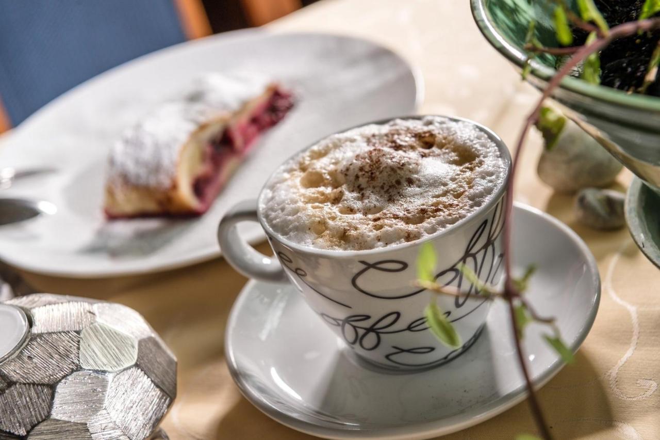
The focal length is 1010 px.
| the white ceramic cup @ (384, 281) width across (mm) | 97 |
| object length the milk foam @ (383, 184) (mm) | 90 |
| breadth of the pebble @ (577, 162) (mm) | 37 |
